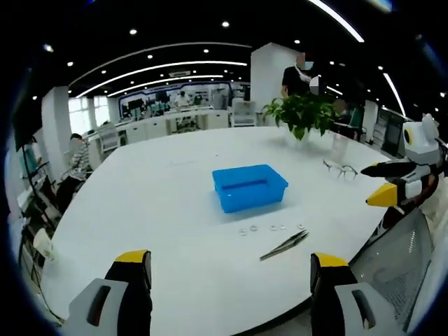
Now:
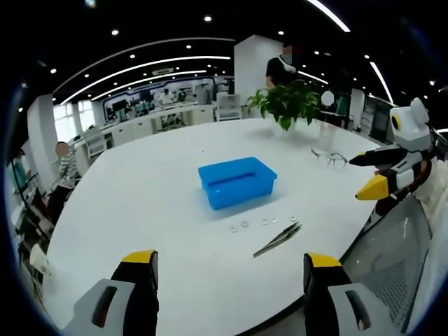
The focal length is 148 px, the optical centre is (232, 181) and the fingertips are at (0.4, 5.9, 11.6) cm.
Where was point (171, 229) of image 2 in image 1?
[181, 229]
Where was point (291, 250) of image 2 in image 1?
[297, 256]
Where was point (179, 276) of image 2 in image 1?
[185, 275]
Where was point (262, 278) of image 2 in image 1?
[268, 281]
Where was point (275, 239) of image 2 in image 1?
[282, 244]
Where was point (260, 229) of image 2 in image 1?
[268, 235]
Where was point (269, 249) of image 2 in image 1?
[276, 253]
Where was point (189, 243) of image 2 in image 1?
[198, 244]
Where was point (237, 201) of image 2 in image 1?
[248, 206]
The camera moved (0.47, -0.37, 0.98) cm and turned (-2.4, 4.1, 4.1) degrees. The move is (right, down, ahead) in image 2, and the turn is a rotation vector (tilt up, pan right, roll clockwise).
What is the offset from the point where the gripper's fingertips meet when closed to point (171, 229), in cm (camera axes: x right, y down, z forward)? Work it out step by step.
Match in image 1: (181, 229)
Lens distortion: small
Without the rotation = (181, 229) rotated by (2.4, -4.1, -4.1) degrees = (173, 227)
Parallax in x = 173 - 171 = 2 px, too small to triangulate
Depth by eye ≈ 27.3 cm
Right of the camera ≈ -12.3 cm
Down from the camera ≈ 9.9 cm
Offset = (right, down, depth) - fingertips = (-12.3, 9.9, 27.3) - (0.4, 5.9, 11.6) = (-12.7, 4.0, 15.7) cm
Between the fingers? no
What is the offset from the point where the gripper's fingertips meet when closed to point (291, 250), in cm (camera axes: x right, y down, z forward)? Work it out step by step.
Match in image 1: (297, 256)
Lens distortion: too large to triangulate
Depth by eye ≈ 22.9 cm
Right of the camera ≈ 10.6 cm
Down from the camera ≈ 12.3 cm
Offset = (right, down, depth) - fingertips = (10.6, 12.3, 22.9) - (0.4, 5.9, 11.6) = (10.2, 6.4, 11.3) cm
Between the fingers? no
